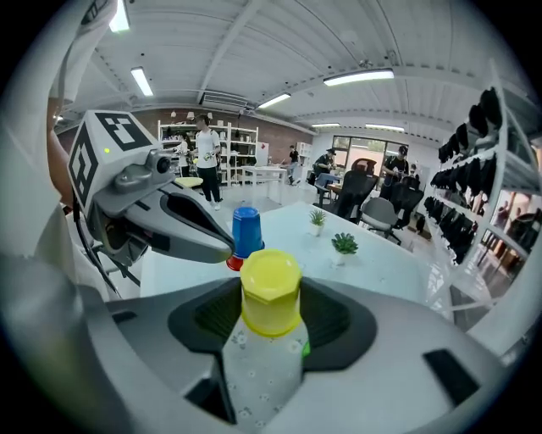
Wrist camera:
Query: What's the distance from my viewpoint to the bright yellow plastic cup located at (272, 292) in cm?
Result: approx. 8cm
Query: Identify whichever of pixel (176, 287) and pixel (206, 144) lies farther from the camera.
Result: pixel (206, 144)
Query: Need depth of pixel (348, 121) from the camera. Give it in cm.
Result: approx. 357cm
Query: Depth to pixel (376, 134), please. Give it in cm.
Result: approx. 364cm
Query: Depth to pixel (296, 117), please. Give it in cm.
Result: approx. 440cm
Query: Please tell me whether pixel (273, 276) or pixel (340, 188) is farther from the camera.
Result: pixel (340, 188)
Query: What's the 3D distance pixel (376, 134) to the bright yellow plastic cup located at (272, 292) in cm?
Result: approx. 633cm
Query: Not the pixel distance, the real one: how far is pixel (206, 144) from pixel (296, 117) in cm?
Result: approx. 434cm
